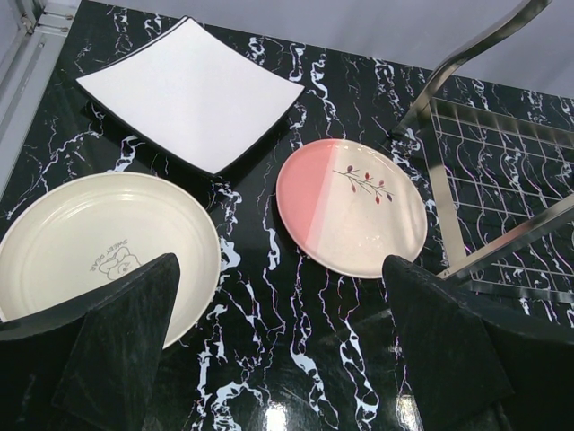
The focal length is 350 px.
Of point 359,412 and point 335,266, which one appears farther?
point 335,266

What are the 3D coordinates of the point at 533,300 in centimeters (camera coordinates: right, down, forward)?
(33.4, 11.1, 47.2)

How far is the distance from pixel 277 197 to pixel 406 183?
0.198 m

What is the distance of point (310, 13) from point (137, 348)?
61.1 cm

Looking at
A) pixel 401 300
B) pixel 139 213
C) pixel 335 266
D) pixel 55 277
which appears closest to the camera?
pixel 401 300

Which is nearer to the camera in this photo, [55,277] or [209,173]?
[55,277]

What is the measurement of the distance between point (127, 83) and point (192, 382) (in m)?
0.362

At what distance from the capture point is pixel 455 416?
8.9 cm

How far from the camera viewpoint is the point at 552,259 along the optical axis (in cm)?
51.8

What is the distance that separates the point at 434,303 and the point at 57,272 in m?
0.347

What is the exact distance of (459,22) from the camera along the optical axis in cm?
60.1

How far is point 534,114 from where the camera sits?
0.701 meters

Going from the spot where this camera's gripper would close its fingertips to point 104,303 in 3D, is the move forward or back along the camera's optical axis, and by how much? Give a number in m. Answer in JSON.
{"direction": "back", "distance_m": 0.059}

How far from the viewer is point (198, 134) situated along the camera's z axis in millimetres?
433

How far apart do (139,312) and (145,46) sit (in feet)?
1.603

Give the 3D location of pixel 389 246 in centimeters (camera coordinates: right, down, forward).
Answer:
(12.9, 3.5, 44.5)

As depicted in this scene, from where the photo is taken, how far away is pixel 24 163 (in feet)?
1.263

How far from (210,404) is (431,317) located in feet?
0.931

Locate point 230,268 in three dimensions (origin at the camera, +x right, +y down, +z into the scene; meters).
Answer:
(-0.063, 0.054, 0.387)

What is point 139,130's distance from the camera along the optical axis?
409 millimetres

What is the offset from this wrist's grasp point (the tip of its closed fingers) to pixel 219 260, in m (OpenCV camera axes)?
(-0.068, 0.023, 0.207)

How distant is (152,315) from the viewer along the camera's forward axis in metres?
0.119

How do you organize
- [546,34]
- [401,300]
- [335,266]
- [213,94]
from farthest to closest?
[546,34], [213,94], [335,266], [401,300]

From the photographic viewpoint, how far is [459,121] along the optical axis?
0.597 metres

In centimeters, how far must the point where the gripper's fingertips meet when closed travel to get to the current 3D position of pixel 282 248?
26.6

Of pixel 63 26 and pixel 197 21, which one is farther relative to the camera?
pixel 197 21

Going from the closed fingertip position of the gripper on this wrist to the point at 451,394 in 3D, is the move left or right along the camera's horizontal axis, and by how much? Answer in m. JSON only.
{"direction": "right", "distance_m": 0.045}
